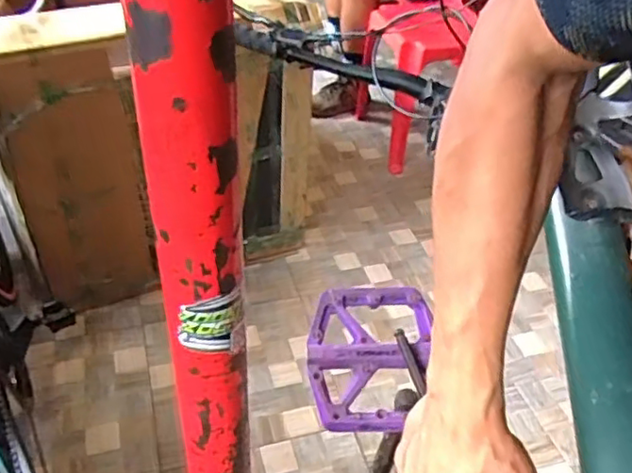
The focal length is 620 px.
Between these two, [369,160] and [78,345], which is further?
[369,160]

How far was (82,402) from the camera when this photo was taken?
1.328m

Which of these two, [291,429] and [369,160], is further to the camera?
[369,160]

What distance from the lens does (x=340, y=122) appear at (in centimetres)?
234.9

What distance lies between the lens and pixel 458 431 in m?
0.386

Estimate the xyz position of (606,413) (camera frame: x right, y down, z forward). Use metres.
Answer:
(0.193, 0.118, 0.411)

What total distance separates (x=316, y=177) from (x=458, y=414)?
5.452ft

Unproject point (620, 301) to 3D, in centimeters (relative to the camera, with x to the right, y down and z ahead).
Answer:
(22.0, 4.7, 44.6)

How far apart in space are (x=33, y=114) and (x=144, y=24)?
1154 millimetres

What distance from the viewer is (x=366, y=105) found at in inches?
92.77

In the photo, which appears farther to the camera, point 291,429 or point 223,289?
point 291,429

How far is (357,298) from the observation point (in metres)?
0.515

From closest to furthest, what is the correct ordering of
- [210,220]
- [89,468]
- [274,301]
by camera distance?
[210,220], [89,468], [274,301]

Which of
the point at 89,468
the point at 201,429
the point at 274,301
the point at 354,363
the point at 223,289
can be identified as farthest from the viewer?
the point at 274,301

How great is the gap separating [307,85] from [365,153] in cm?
84.3

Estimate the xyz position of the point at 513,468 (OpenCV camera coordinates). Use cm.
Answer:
(12.1, 14.2, 37.8)

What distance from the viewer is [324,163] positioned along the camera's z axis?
6.913 feet

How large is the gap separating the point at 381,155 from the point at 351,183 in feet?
0.846

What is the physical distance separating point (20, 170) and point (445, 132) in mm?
1138

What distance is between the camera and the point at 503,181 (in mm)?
361

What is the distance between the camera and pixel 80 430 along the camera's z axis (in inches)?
50.21

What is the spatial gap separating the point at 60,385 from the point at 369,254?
2.839ft

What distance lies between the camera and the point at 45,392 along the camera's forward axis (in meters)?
1.336
